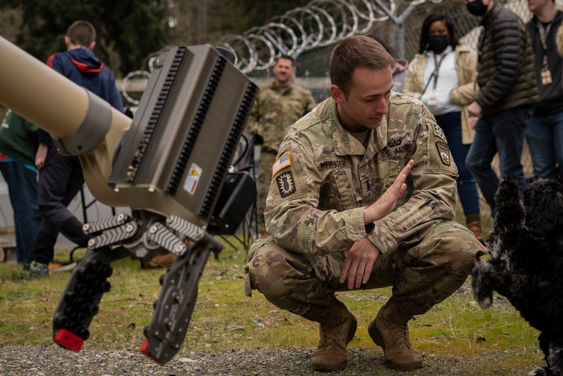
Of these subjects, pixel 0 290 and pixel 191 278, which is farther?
pixel 0 290

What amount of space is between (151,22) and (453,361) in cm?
2227

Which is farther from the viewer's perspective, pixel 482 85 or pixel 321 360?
pixel 482 85

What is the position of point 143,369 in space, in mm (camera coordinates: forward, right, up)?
(3877, -681, -900)

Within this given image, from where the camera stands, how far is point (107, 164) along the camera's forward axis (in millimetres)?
2378

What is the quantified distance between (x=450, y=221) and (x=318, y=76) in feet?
25.9

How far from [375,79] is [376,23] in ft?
36.5

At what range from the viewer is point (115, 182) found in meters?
2.28

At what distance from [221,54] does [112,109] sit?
0.37 m

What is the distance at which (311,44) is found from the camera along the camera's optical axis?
35.7ft

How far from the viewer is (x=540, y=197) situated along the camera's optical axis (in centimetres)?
326

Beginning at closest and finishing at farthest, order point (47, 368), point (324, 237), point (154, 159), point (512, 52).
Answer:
point (154, 159) < point (324, 237) < point (47, 368) < point (512, 52)

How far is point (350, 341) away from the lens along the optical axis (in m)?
4.30

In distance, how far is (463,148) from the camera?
24.9 feet

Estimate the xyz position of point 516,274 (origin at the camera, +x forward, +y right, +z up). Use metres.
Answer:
(3.29, 1.00, -0.37)

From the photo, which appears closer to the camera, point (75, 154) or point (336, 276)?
point (75, 154)

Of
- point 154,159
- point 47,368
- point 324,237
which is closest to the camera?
point 154,159

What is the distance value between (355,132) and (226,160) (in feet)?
4.73

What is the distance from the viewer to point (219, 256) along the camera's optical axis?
8070 mm

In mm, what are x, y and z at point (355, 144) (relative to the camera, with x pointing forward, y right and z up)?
(3617, 344, 204)

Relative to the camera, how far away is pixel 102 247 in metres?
2.41

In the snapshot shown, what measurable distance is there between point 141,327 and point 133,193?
112 inches

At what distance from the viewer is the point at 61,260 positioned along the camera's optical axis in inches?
362
